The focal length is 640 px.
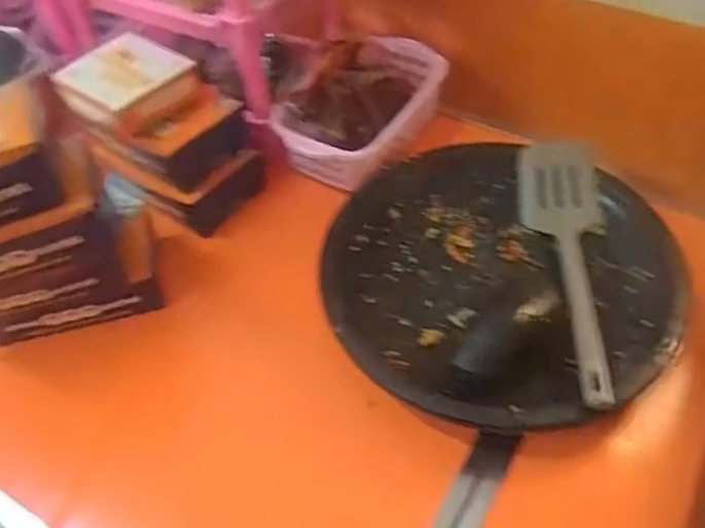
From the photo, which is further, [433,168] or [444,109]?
[444,109]

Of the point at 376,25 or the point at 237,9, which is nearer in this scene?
the point at 237,9

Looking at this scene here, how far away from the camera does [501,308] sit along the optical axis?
1.809 feet

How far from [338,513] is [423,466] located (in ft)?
0.327

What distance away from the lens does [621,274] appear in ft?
2.032

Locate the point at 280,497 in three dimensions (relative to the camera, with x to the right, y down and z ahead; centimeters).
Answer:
(-7.5, 24.3, 66.9)

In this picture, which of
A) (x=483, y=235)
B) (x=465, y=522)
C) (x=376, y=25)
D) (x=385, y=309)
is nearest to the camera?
(x=465, y=522)

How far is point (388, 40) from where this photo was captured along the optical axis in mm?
839

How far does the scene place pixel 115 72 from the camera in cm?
67.6

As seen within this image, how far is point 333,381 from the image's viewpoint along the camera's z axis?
2.317 ft

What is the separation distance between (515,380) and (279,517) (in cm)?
29.3

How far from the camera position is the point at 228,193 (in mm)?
751

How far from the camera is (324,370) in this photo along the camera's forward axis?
711mm

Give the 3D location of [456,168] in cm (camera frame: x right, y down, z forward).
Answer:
(11.9, -10.9, 73.7)

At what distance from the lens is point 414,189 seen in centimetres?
72.8

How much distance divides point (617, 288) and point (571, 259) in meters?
0.051

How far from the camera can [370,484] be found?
2.170ft

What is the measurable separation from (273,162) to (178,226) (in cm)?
13.2

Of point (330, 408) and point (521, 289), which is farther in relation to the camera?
point (330, 408)

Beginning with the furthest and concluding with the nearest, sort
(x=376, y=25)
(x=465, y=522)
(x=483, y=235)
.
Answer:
(x=376, y=25) > (x=483, y=235) > (x=465, y=522)

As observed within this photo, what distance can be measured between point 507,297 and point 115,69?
464 mm

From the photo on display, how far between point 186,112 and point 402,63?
0.964ft

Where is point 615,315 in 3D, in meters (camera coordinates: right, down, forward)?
(0.248, 0.048, 0.607)
